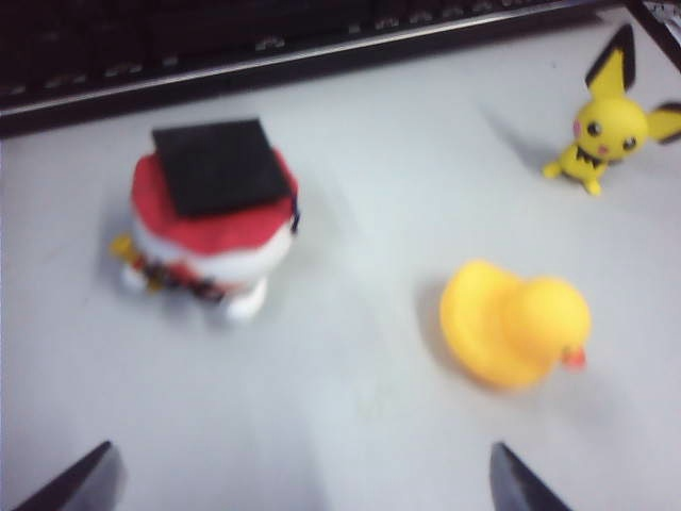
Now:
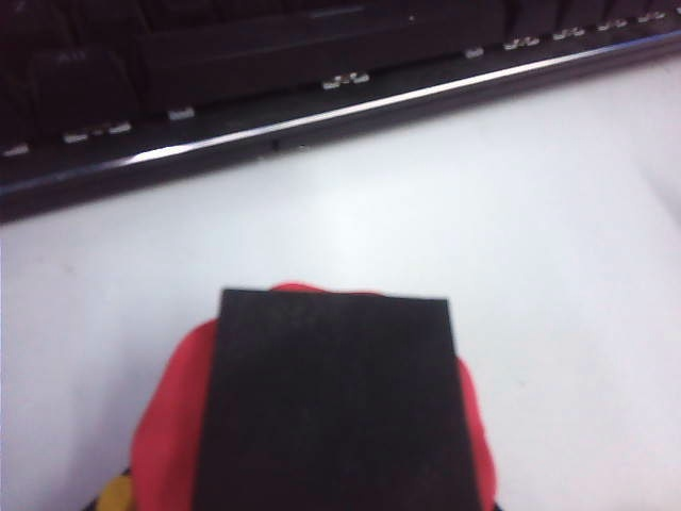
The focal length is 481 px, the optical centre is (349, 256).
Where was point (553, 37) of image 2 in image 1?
[410, 20]
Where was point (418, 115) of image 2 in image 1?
[324, 71]
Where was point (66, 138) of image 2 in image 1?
[106, 74]
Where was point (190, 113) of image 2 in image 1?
[175, 61]
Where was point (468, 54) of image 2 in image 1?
[350, 31]
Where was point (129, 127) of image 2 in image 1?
[141, 68]
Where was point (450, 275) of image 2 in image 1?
[337, 155]
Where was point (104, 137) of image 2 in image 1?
[126, 74]
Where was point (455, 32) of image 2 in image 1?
[338, 15]
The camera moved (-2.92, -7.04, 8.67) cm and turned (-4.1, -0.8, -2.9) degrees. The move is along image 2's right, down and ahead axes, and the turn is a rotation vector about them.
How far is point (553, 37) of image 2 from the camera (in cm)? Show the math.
In image 1: (410, 20)
Lens distortion: small
Without the rotation = (410, 20) rotated by (4.1, 0.8, 2.9) degrees = (433, -21)
Shift in x = 433 − 553 = -120 px
Pixels from centre = 433 − 349 = 84 px
Depth = (focal length × move right − pixels from centre × move ahead) ÷ shift = (481 × (-2.92) − 84 × 8.67) ÷ (-120) = (-1404.52 − 728.28) ÷ (-120) = -2132.8 ÷ (-120) = 17.8 cm
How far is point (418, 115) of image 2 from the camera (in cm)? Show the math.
In image 1: (324, 71)
Lens distortion: small
Without the rotation = (324, 71) rotated by (4.1, 0.8, 2.9) degrees = (341, 30)
Shift in y = 30 − 115 = -85 px
Pixels from centre = 30 − 256 = -226 px
Depth = (focal length × move down − pixels from centre × move ahead) ÷ shift = (481 × (-7.04) − (-226) × 8.67) ÷ (-85) = (-3386.24 − (-1959.42)) ÷ (-85) = -1426.82 ÷ (-85) = 16.8 cm
